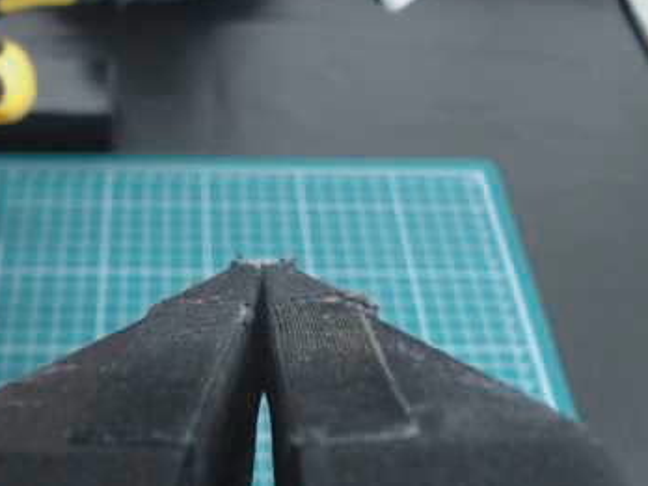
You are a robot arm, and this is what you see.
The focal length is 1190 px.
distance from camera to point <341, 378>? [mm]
Looks like 96 millimeters.
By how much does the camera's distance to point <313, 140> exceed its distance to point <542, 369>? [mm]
107 millimeters behind.
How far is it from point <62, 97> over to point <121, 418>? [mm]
I'd say 550 millimeters.
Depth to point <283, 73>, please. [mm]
Its depth is about 672 millimeters.
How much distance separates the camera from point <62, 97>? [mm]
It's roughly 612 millimeters from the lens.
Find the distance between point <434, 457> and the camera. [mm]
Point <434, 457> sits about 76 millimeters away.
